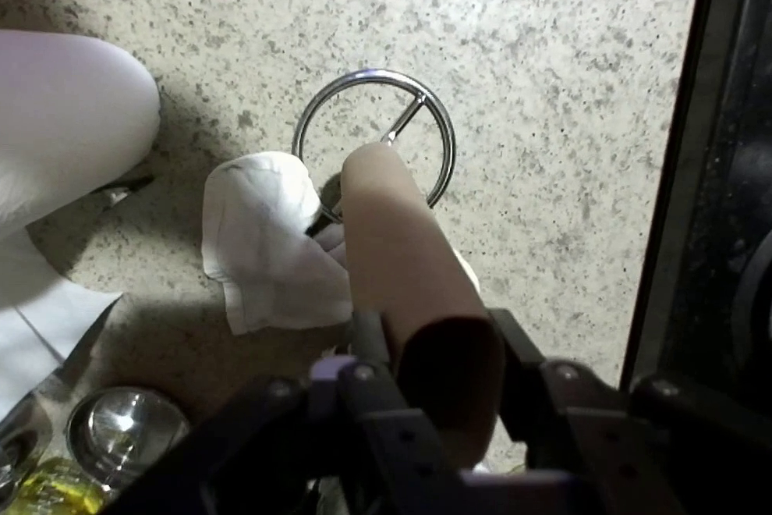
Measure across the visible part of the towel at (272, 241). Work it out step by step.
Physical size ≈ 15.1 cm
Edges: (262, 152), (282, 327)
Size in the image = √((282 - 262)² + (327 - 152)²) = 176 px
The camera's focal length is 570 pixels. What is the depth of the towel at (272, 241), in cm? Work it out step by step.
Distance from the camera = focal length · physical size / size in the image = 570 · 15.1 / 176 = 48.9 cm
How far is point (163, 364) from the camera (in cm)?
55.8
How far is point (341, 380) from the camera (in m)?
0.125
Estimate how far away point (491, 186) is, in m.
0.480
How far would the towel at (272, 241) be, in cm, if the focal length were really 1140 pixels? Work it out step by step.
Distance from the camera = focal length · physical size / size in the image = 1140 · 15.1 / 176 = 97.8 cm
